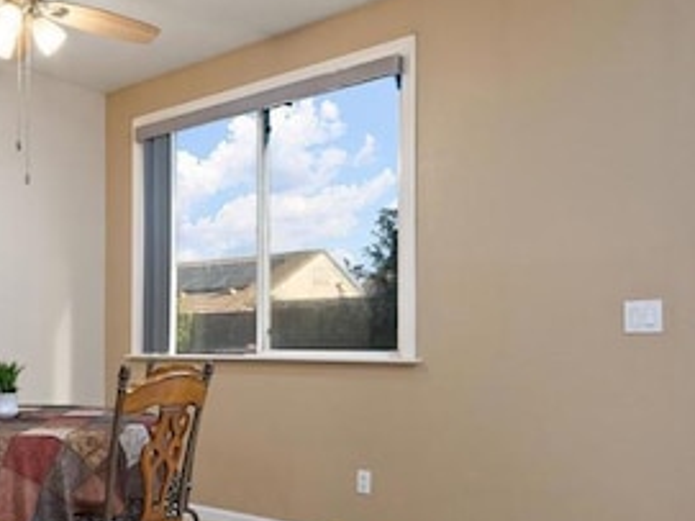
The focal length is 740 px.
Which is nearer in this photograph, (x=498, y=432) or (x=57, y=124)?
(x=498, y=432)

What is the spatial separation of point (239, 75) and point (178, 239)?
105 cm

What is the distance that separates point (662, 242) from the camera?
3.18 m

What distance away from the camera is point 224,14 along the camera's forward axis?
3.90m

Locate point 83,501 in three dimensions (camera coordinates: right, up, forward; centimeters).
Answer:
(-81, -75, 211)

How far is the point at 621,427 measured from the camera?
10.4 ft

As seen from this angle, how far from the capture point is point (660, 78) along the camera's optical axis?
326 cm

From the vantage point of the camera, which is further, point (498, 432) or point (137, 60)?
point (137, 60)

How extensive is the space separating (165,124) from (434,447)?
254cm

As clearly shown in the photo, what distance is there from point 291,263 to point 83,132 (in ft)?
5.80

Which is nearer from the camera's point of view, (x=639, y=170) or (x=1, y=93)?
(x=639, y=170)

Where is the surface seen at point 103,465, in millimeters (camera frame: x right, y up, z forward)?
(-750, -633, 2126)

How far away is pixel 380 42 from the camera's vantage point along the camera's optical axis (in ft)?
12.8

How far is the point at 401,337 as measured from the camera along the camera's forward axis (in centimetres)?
368

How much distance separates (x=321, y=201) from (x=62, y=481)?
2383mm

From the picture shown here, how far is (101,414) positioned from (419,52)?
2275 mm

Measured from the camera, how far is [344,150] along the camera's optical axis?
4.08 meters

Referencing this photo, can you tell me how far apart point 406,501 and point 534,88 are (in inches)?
74.7

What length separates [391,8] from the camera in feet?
12.8

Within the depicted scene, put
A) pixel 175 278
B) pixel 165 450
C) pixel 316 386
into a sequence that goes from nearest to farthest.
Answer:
pixel 165 450, pixel 316 386, pixel 175 278

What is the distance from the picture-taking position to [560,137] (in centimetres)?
343

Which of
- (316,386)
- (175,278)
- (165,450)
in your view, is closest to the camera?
(165,450)

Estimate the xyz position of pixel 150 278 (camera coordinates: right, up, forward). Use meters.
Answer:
(-1.29, -0.11, 4.65)
